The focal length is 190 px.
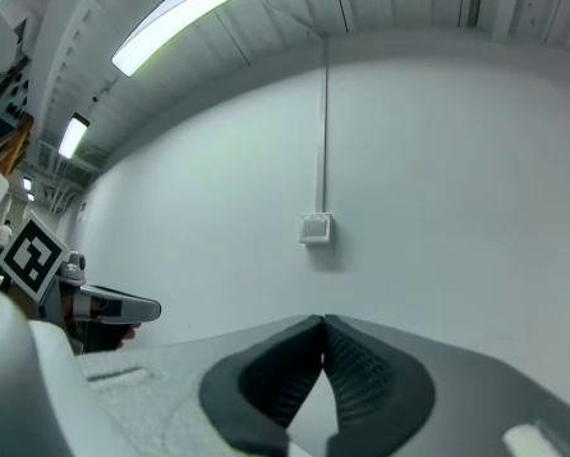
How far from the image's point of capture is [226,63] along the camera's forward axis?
1.187 m

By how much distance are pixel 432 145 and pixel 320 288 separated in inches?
22.55

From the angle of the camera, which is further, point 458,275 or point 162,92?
point 162,92

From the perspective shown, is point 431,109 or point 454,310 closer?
point 454,310

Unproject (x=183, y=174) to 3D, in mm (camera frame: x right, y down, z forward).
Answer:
(-571, -289, 1025)

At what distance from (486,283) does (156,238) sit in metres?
1.372

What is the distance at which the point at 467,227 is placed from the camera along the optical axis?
0.374 m

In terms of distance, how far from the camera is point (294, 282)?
56.5 cm

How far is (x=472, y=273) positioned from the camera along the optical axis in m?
0.343

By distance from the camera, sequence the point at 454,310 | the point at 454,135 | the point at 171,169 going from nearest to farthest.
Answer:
1. the point at 454,310
2. the point at 454,135
3. the point at 171,169

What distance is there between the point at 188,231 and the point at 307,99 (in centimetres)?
79.9

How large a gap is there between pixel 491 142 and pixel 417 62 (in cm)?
53.4

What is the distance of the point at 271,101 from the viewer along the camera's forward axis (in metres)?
0.875

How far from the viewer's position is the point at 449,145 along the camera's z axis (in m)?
0.441

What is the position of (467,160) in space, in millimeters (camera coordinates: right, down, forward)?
(545, -208, 405)

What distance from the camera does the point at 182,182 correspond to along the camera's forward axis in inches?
39.71

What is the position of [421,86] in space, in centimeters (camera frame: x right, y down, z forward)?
(51.8, -57.6, 53.4)

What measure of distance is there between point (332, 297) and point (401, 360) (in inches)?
18.67

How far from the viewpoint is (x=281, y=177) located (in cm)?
69.5

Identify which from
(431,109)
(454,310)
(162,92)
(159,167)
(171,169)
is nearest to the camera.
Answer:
(454,310)

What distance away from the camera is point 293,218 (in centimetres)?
62.5

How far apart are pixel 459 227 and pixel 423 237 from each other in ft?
0.355
